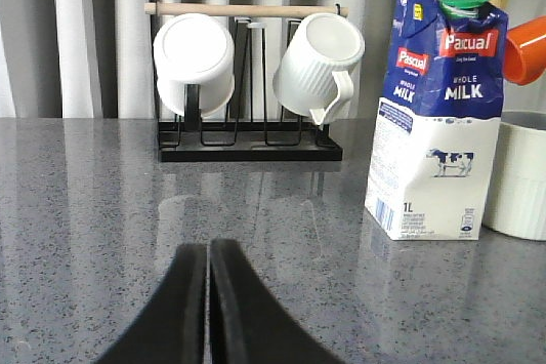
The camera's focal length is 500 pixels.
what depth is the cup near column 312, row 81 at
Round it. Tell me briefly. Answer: Around 55 centimetres.
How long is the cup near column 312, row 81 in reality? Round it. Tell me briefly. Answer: I'd say 12 centimetres.
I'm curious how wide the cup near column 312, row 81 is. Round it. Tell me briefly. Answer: Roughly 8 centimetres.
